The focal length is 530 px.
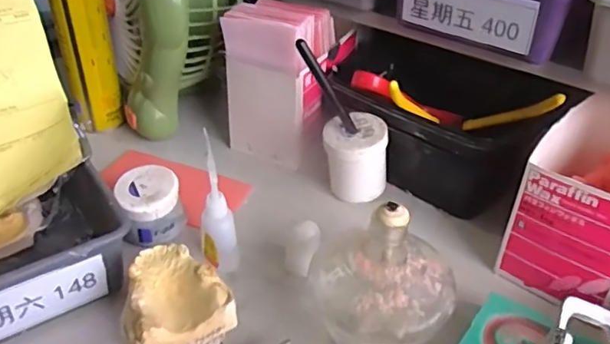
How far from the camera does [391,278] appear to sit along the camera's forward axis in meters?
0.326

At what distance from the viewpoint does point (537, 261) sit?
0.402 meters

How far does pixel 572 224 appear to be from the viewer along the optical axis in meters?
0.372

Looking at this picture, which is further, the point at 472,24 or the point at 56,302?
the point at 472,24

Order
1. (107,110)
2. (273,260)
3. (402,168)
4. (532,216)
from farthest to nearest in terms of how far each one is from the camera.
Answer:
(107,110) → (402,168) → (273,260) → (532,216)

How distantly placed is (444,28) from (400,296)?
0.826 feet

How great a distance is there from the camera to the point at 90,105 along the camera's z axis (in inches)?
22.77

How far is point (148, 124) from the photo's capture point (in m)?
0.558

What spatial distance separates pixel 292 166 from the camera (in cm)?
53.5

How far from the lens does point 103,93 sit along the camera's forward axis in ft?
1.874

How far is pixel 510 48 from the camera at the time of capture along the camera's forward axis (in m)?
0.431

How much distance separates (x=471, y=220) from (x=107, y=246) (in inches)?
12.52

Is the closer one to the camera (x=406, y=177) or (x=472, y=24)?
(x=472, y=24)

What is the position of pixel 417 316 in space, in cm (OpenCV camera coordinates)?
(6.7, 8.7, 32.4)

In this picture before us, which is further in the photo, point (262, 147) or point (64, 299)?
point (262, 147)

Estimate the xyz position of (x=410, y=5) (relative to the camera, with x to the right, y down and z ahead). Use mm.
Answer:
(94, -149, 475)

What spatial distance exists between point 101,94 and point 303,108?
0.231 meters

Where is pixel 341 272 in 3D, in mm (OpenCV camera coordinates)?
(23, 65, 345)

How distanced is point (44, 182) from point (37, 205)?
2.09 inches

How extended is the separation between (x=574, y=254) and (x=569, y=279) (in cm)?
2.2

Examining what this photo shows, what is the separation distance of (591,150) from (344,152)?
232mm

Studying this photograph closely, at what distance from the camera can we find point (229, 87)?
20.83 inches

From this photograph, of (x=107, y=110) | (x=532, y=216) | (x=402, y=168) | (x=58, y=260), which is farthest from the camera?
(x=107, y=110)
